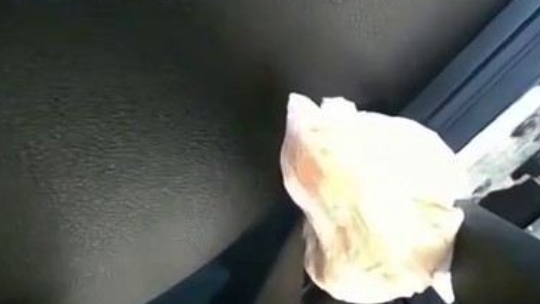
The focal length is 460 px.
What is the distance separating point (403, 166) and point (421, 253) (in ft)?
0.058

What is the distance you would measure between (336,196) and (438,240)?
23mm

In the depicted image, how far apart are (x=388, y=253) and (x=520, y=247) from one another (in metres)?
0.024

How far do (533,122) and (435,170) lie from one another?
7.1 centimetres

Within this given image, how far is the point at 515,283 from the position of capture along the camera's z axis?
0.218 ft

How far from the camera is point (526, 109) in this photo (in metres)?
0.129

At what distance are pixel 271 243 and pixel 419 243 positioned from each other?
1.18 inches

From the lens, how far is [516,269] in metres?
0.066

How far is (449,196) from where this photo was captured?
0.091 m

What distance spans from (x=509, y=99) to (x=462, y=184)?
1.82 inches

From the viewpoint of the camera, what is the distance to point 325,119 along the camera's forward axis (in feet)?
0.300

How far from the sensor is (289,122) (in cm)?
9.3

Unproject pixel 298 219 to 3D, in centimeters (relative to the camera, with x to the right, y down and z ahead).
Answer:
(0.6, 1.3, 9.3)

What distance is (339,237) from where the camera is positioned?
90 mm

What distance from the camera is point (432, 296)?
0.133 meters

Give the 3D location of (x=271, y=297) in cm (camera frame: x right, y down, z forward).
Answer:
(0.0, 2.2, 7.0)

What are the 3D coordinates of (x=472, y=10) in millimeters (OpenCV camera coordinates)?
(51, -36, 110)

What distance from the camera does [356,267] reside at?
0.294ft
